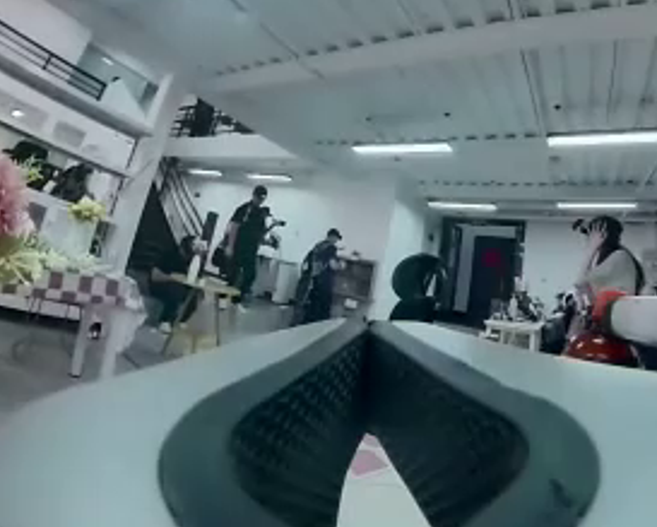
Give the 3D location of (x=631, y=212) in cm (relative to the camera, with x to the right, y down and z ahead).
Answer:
(471.2, -44.6, 462.7)

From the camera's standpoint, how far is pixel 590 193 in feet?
14.76

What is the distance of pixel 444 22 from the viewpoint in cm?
212.5

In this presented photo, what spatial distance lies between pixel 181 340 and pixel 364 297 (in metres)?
2.68

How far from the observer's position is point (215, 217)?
629.6cm

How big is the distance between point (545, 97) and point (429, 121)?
1.38 metres

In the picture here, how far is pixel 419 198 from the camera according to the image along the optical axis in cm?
553.2

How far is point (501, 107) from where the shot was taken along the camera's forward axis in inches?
123.90

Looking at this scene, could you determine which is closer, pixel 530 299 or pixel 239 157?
pixel 530 299

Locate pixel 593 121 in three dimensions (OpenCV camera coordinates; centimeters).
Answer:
(276.4, -129.7, 298.5)

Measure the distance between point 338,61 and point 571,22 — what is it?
75.37 inches

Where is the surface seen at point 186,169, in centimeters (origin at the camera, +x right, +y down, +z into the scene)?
(-273.3, -164.7, 665.9)

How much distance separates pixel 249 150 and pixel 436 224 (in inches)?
128.63

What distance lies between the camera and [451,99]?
3.23 meters

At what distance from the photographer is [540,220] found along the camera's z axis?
16.759 feet

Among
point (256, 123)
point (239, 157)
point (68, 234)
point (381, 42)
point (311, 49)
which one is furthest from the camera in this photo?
point (239, 157)

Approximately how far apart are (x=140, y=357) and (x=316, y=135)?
360.5 cm

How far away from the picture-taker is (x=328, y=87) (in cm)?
353.1

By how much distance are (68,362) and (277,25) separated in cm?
303.9

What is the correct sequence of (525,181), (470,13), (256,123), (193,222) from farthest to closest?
1. (193,222)
2. (525,181)
3. (256,123)
4. (470,13)

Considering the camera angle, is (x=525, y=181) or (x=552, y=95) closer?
(x=552, y=95)

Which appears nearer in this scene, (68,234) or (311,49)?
(68,234)

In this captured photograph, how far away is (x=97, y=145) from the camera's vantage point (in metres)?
6.39
